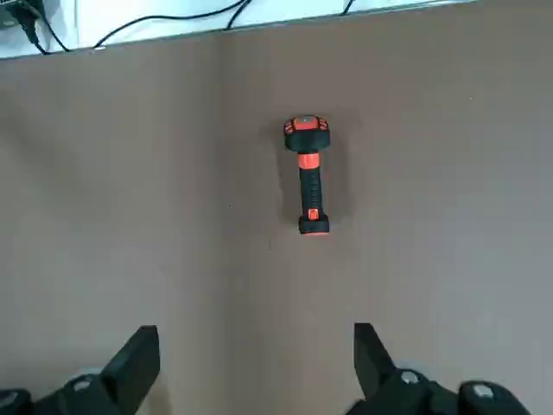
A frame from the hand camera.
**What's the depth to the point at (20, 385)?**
63.4 cm

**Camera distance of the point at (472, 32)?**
53.3 cm

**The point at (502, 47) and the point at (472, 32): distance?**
5.4 cm

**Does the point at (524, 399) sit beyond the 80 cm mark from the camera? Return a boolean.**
false

